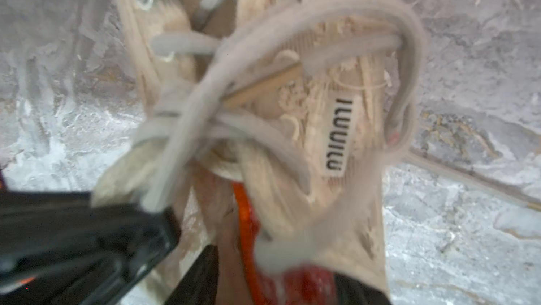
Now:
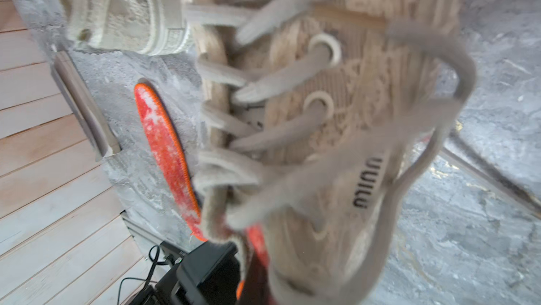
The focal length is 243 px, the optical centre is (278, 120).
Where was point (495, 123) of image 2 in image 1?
[449, 36]
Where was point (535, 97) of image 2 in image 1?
[492, 0]
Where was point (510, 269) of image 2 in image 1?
[443, 230]
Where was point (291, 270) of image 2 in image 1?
moved
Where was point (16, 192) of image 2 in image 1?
out of view
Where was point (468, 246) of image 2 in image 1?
[403, 210]
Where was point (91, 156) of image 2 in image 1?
out of view
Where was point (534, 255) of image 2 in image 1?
[467, 206]
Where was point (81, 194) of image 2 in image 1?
out of view
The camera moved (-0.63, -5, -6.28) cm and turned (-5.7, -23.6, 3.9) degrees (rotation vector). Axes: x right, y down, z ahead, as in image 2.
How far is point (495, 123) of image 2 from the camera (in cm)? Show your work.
In image 1: (449, 36)
Lens distortion: small, but non-square pixels can throw off triangulation
Depth by eye ~ 12.6 cm
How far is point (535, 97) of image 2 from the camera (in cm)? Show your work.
In image 1: (492, 0)
Lens distortion: small, but non-square pixels can throw off triangulation
Depth by eye ~ 11.4 cm
